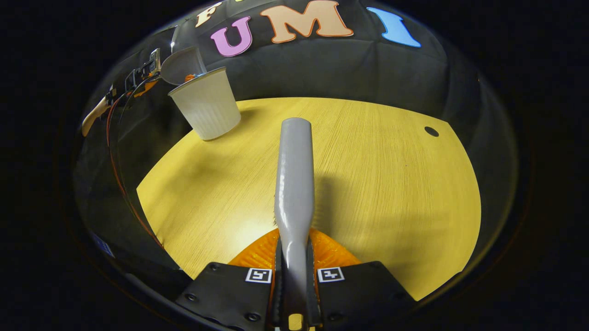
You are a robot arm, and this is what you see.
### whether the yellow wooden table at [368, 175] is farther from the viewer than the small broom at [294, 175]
yes

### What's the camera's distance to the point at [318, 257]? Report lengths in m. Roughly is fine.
It's about 0.09 m away.

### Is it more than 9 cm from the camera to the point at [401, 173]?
yes

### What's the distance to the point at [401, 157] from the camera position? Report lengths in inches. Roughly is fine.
About 9 in.

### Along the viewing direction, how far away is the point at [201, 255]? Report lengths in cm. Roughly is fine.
The depth is 18 cm.

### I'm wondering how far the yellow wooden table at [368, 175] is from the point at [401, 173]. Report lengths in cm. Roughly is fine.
About 7 cm, straight-line.

